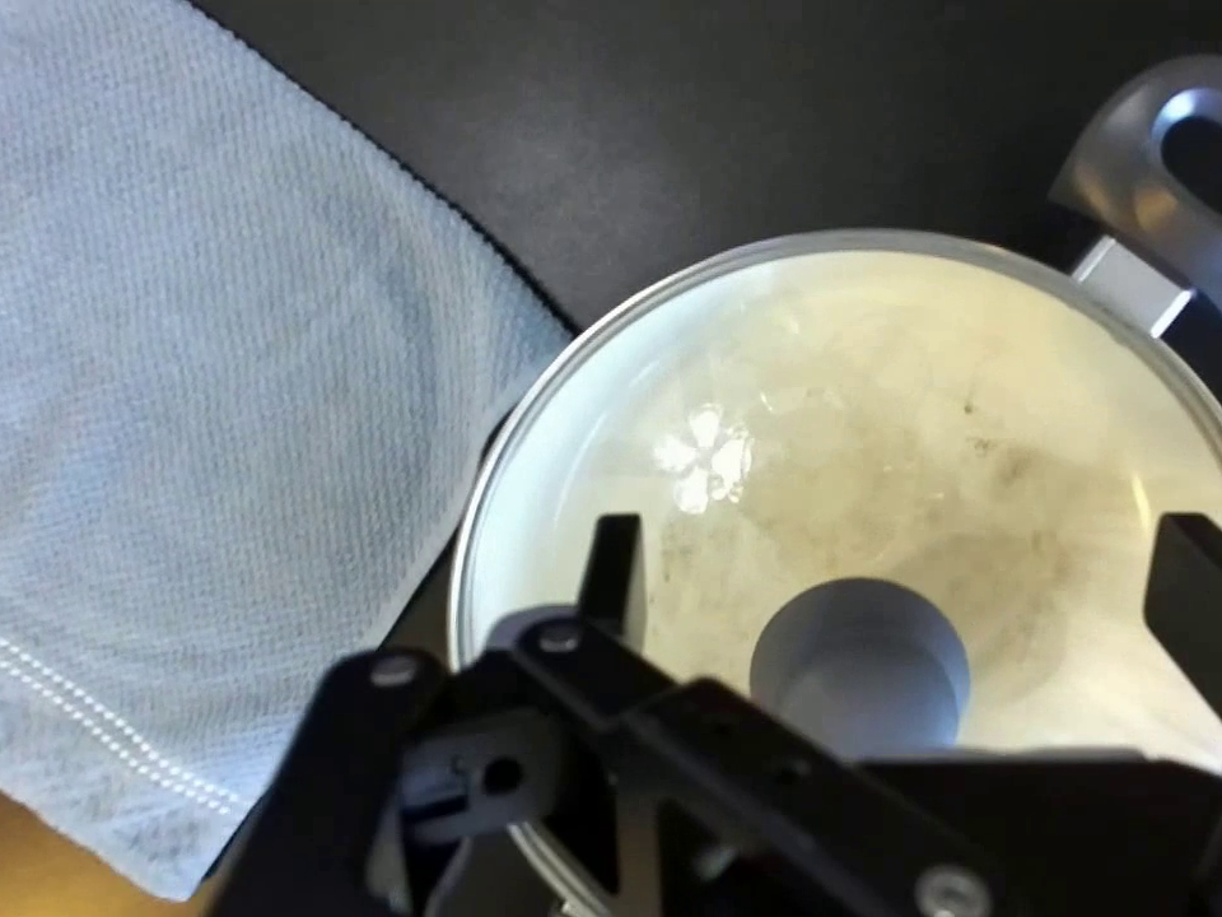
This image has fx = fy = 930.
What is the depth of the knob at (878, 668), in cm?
26.8
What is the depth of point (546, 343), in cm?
35.4
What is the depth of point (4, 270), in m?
0.374
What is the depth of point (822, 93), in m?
0.340
